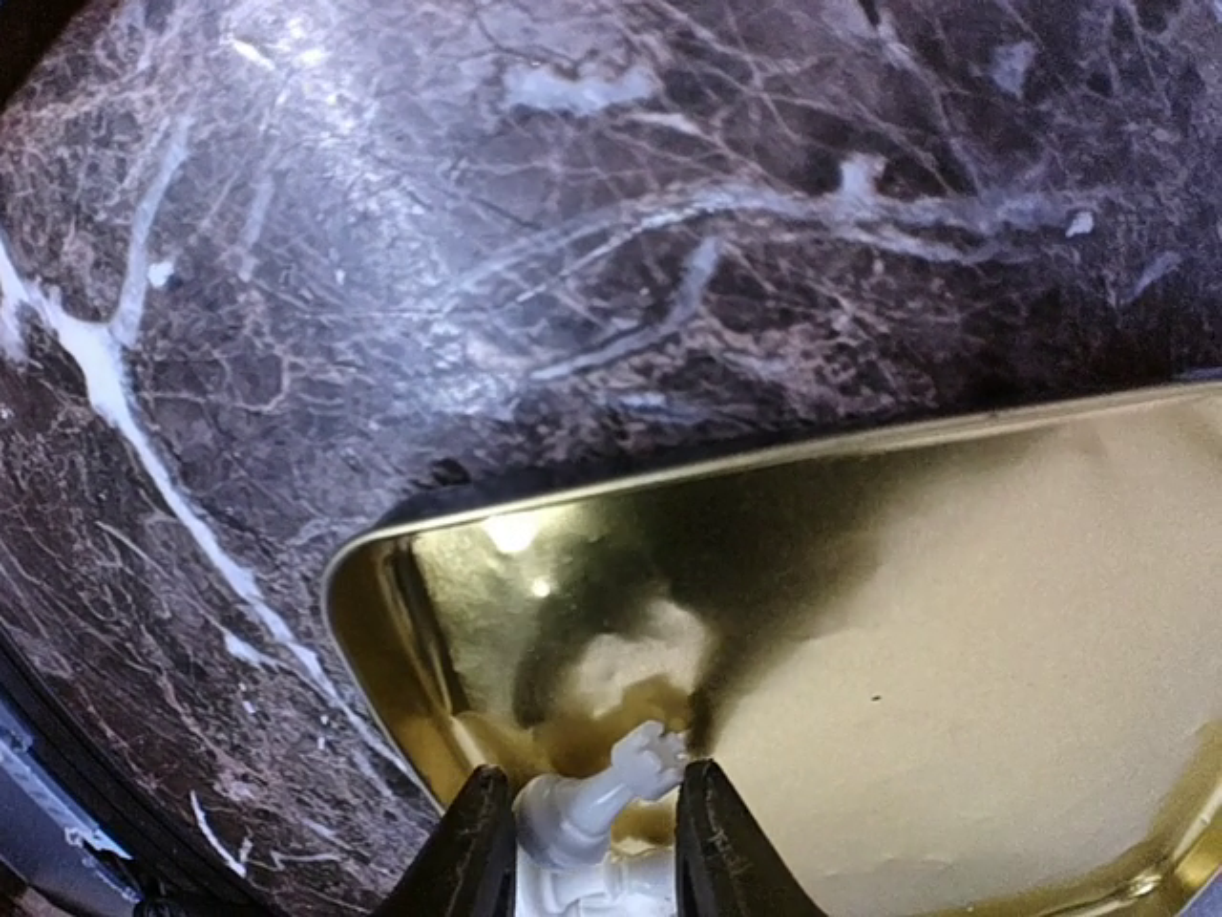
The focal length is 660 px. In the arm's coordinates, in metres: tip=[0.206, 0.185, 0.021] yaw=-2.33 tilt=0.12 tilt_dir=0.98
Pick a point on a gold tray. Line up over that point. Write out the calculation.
Gold tray: at (936, 635)
Where the gripper would land: (596, 792)
Error right in the image: about 0.048 m
Error up in the image: about 0.029 m
Image right, in the arm's axes = (cos(yaw), sin(yaw)) = (cos(-2.33), sin(-2.33)) = (-0.688, -0.725)
Image up, in the arm's axes = (-sin(yaw), cos(yaw)) = (0.725, -0.688)
Move = error right * image right + error up * image up = 0.048 * (-0.688, -0.725) + 0.029 * (0.725, -0.688) = (-0.012, -0.055) m
Goal = tip + move = (0.206, 0.185) + (-0.012, -0.055) = (0.194, 0.130) m
Distance to move = sqrt((-0.012)^2 + (-0.055)^2) = 0.056 m
Lined up before the move (within 0.02 m)? 0.056 >= 0.02, so no
